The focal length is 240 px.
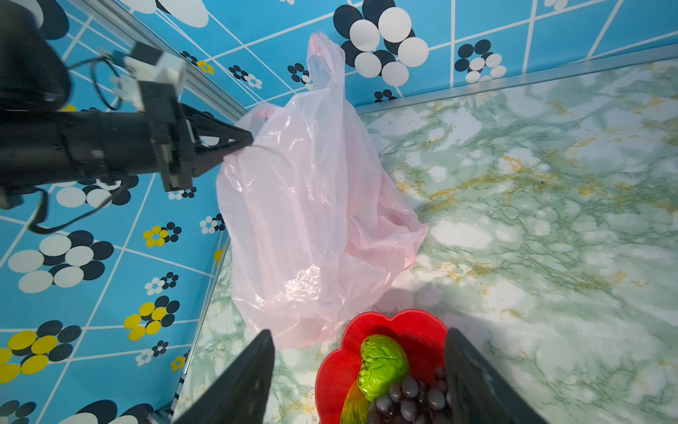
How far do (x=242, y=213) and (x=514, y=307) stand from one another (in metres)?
0.35

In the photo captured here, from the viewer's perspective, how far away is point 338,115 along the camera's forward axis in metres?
0.24

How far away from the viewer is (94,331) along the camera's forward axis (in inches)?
18.40

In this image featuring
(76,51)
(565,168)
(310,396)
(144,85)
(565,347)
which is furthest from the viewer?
(76,51)

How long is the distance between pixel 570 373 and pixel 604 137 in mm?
285

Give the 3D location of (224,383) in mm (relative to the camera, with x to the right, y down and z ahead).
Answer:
(-37, 47, 67)

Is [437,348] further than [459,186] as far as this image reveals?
No

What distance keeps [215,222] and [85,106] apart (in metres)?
0.32

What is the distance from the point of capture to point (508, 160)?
0.36 meters

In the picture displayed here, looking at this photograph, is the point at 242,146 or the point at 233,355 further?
the point at 233,355

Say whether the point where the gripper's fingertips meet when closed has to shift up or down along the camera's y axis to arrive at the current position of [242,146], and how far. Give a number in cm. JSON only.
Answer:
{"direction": "up", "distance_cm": 12.0}

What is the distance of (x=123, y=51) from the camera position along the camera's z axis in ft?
1.56

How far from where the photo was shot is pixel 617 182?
299 millimetres

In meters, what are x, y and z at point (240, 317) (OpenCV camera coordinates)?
(-0.240, 0.220, 0.507)

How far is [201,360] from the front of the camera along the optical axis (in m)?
0.52

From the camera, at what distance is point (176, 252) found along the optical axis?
22.78 inches

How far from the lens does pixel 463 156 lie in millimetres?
399

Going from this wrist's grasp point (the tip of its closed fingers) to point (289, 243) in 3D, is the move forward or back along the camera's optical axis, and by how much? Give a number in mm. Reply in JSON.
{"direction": "forward", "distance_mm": 152}

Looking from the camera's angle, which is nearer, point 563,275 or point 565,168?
point 563,275

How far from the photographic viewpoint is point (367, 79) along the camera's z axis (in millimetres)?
504

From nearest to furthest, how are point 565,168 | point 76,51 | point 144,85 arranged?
point 144,85 → point 565,168 → point 76,51

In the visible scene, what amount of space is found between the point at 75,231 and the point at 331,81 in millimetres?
559

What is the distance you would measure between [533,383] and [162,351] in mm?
726

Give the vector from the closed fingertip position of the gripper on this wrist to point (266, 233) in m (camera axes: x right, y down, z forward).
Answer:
(-0.095, -0.025, 0.164)

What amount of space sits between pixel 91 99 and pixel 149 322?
1.456 feet

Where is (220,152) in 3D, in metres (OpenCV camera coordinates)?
(-0.152, -0.059, 0.272)

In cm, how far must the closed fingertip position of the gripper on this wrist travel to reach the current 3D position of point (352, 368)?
31.1
